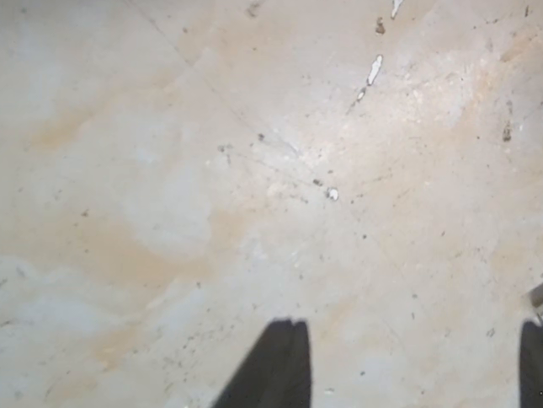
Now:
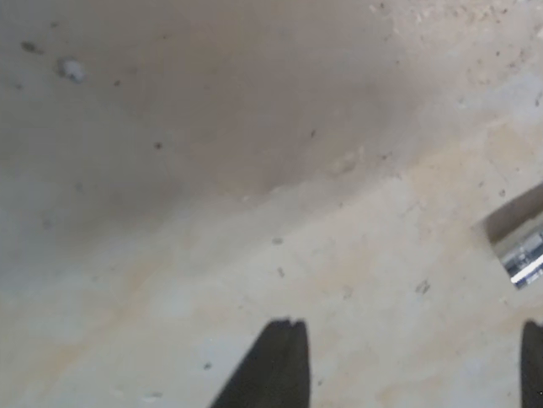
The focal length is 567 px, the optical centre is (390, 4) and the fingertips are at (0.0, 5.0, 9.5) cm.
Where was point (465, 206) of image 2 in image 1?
[520, 282]
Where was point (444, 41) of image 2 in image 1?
[517, 185]
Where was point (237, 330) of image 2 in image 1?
[383, 351]
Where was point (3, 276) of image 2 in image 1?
[272, 305]
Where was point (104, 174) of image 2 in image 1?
[335, 251]
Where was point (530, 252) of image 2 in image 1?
out of view
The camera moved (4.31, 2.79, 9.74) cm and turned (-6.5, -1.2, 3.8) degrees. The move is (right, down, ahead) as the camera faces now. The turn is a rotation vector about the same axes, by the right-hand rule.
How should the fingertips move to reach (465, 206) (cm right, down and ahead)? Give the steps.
Same point in image 1: (520, 282)
Lens distortion: small
Without the rotation = (520, 282) rotated by (6.5, 1.2, -3.8) degrees = (542, 198)
Parallax in x = 542 - 465 = 77 px
Pixels from centre = 542 - 390 = 152 px
Depth = (focal length * move right - pixels from centre * move ahead) / parallax = (567 * 4.31 - 152 * 9.74) / 77 = (2443.77 - 1480.48) / 77 = 963.29 / 77 = 12.5 cm
Right of the camera ~ 1.6 cm
Down from the camera ~ 4.1 cm
Offset = (right, down, depth) - fingertips = (1.6, 4.1, 12.5) - (0.0, 5.0, 9.5) = (1.6, -0.9, 3.0) cm
Would closing now pinch that exact spot? no
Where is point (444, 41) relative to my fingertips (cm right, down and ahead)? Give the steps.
Same point in image 1: (517, 185)
Lens distortion: small
Without the rotation = (517, 185) rotated by (6.5, 1.2, -3.8) degrees = (535, 108)
Parallax in x = 535 - 444 = 91 px
Pixels from centre = 535 - 390 = 145 px
Depth = (focal length * move right - pixels from centre * move ahead) / parallax = (567 * 4.31 - 145 * 9.74) / 91 = (2443.77 - 1412.3) / 91 = 1031.47 / 91 = 11.3 cm
Right of the camera = (x - centre x) * depth / focal length = (444 - 390) * 11.3 / 567 = 1.1 cm
Down from the camera = (y - centre y) * depth / focal length = (41 - 4) * 11.3 / 567 = 0.7 cm
Offset = (right, down, depth) - fingertips = (1.1, 0.7, 11.3) - (0.0, 5.0, 9.5) = (1.1, -4.3, 1.8) cm
Would closing now pinch that exact spot? no
